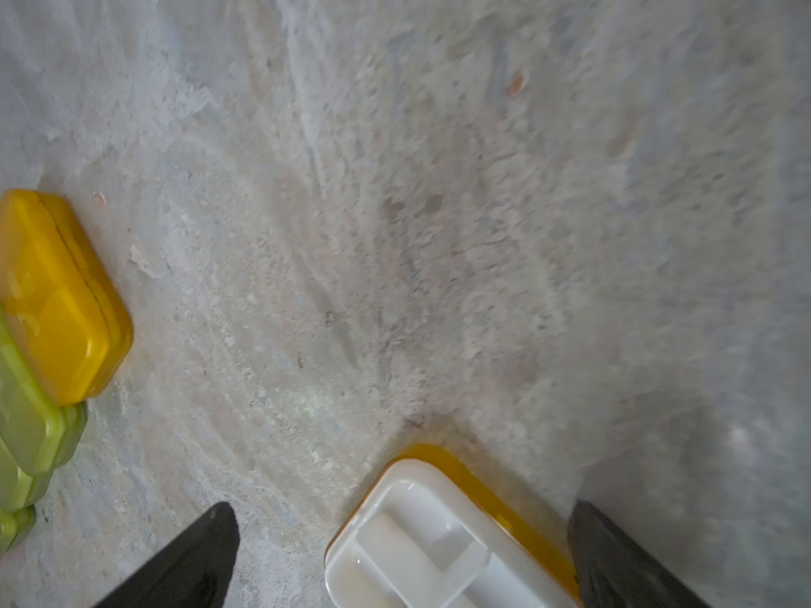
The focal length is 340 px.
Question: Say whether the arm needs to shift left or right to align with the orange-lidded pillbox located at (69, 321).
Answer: Left.

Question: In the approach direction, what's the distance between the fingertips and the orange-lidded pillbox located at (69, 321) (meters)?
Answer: Roughly 0.088 meters.

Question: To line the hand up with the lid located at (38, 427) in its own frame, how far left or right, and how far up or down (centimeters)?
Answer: 21.8 centimeters to the left, then 5.7 centimeters down.

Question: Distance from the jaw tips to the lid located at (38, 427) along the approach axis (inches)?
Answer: Roughly 3.7 inches.

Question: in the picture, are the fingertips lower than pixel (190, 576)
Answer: No.

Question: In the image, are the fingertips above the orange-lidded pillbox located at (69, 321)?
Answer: No.

